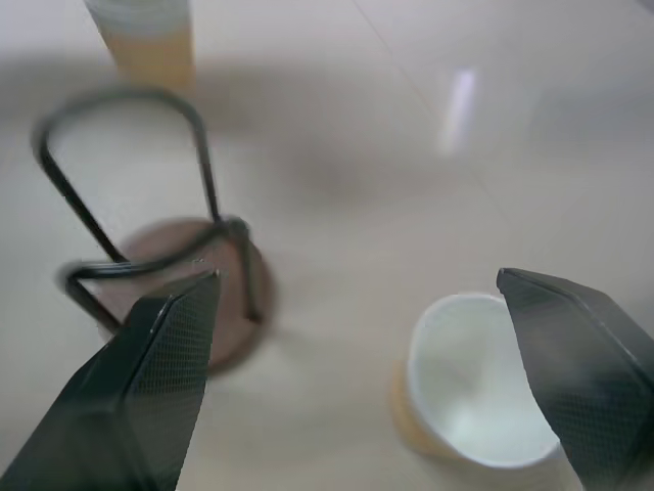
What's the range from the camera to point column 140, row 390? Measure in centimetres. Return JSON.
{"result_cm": 6.1}
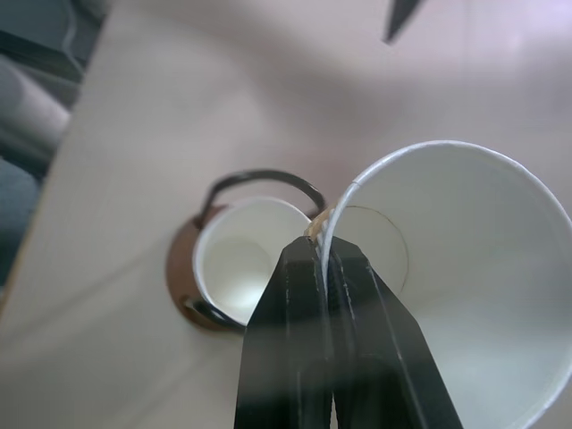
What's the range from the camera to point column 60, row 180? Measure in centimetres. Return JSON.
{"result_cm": 27.0}
